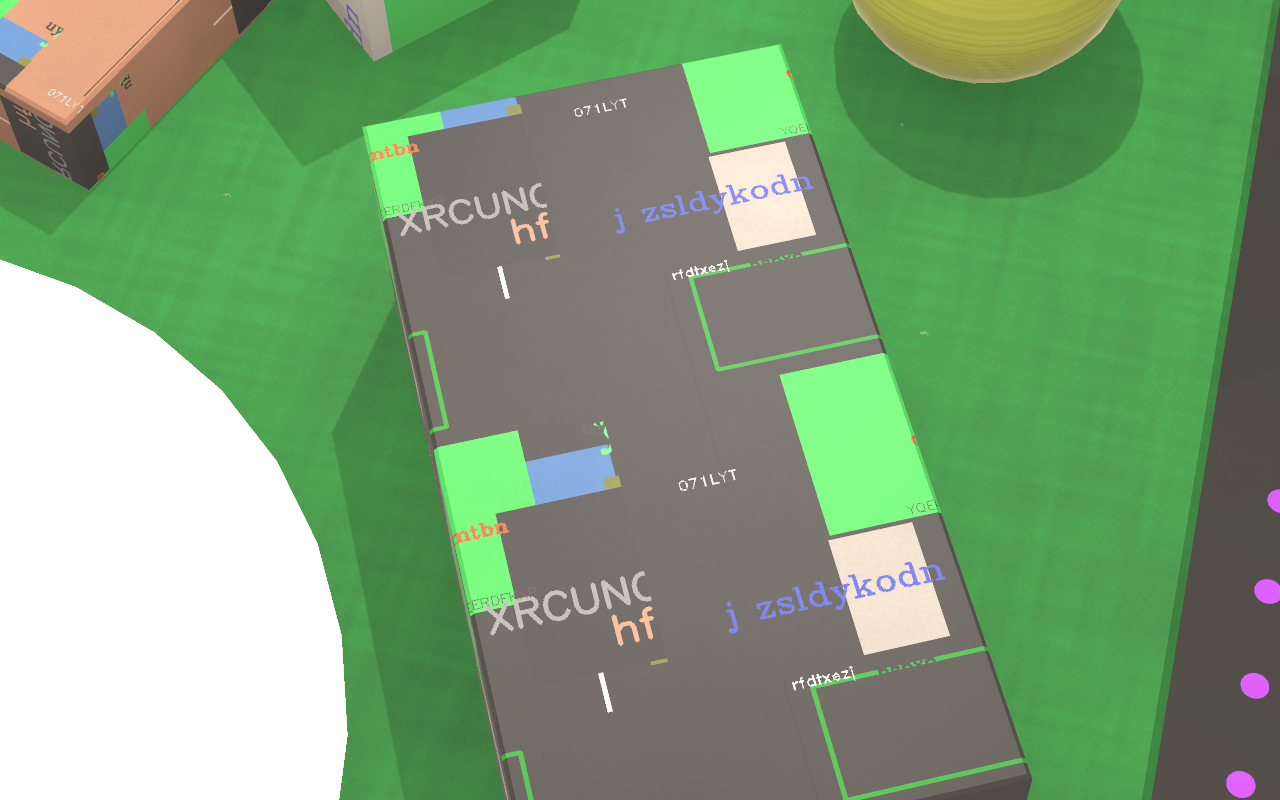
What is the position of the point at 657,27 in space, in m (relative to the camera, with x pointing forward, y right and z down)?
(0.598, 0.004, -0.089)

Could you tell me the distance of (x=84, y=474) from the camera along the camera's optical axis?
0.524 m

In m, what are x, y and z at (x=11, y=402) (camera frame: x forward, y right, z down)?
(0.532, -0.134, 0.001)

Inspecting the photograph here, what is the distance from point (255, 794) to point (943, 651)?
137mm

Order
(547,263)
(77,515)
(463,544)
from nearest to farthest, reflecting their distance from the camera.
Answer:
(463,544) → (547,263) → (77,515)

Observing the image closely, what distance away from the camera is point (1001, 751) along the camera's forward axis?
429 mm

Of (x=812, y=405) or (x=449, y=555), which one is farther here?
(x=449, y=555)

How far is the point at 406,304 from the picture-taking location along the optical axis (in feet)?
1.580

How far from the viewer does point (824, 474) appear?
1.507 ft

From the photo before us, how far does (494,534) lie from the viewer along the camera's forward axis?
45.4cm

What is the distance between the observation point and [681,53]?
0.594 metres

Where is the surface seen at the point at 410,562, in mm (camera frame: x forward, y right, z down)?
(523, -48, 34)

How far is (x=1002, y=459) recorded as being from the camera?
53.3cm

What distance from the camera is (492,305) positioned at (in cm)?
48.1

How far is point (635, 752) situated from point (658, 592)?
3.1 cm

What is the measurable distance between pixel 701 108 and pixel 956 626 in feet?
0.410

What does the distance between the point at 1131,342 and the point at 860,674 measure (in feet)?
0.470

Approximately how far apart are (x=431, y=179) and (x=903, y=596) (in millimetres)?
129

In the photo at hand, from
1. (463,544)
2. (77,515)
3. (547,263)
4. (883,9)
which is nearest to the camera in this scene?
(463,544)

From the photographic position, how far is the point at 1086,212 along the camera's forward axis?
566 mm

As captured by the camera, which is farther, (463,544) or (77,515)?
(77,515)

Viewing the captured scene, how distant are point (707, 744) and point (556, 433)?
0.225 feet
